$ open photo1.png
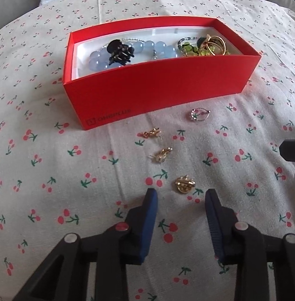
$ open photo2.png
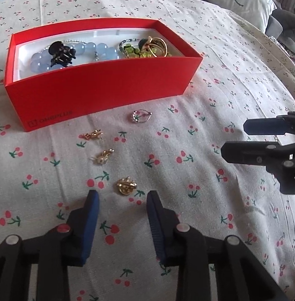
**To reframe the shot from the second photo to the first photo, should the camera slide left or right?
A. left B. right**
A.

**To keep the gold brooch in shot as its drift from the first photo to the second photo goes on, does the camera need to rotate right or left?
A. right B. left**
B.

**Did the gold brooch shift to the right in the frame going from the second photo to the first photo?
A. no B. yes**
B.

